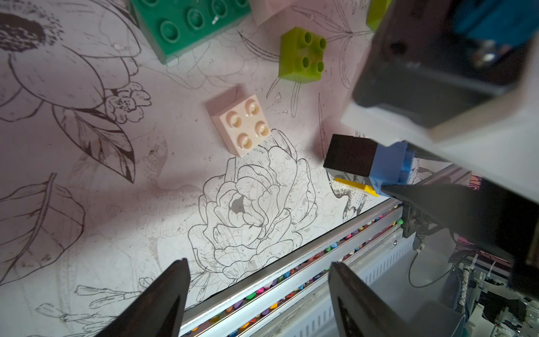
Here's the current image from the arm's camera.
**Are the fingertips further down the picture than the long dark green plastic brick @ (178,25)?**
yes

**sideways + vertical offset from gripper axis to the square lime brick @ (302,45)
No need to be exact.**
1 inch right / 4 inches up

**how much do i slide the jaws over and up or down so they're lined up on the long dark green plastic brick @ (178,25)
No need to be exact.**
2 inches left / 4 inches up

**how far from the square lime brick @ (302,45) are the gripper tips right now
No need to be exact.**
6 inches

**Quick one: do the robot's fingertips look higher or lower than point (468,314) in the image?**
higher

